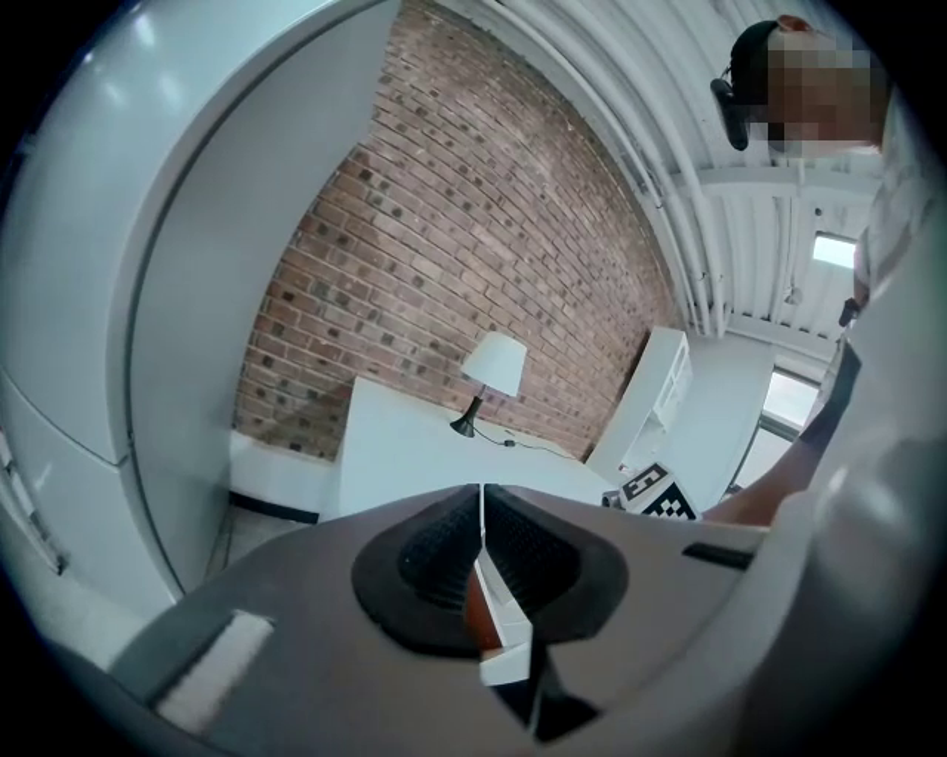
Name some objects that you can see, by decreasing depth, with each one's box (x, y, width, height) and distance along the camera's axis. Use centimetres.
1. white shelf unit: [586, 327, 106, 158]; 144.1 cm
2. white table lamp: [450, 331, 77, 107]; 70.1 cm

